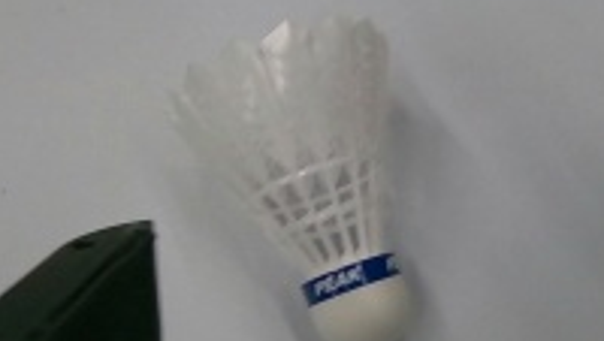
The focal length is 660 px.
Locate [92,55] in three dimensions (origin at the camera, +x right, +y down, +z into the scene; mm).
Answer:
(-73, -40, 241)

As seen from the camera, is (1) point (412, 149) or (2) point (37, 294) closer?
(2) point (37, 294)

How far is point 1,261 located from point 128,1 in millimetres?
103

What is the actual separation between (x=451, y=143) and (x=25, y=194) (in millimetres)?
135

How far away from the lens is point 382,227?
0.577 feet

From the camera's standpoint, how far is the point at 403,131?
8.14 inches

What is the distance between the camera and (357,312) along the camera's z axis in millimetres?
166

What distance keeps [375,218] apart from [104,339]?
0.342 ft

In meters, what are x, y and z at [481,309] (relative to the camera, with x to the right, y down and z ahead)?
(0.050, 0.038, 0.175)

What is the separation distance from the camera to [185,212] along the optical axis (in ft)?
0.671

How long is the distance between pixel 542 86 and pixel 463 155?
0.037 meters

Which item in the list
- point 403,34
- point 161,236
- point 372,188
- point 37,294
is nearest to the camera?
point 37,294

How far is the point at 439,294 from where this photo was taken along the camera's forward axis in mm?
179

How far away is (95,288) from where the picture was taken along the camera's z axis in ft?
0.260

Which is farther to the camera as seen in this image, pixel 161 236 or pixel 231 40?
pixel 231 40

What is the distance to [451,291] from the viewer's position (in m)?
0.179

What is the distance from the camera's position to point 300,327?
7.14 inches

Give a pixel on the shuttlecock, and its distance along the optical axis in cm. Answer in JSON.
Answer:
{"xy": [324, 197], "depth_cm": 17.5}
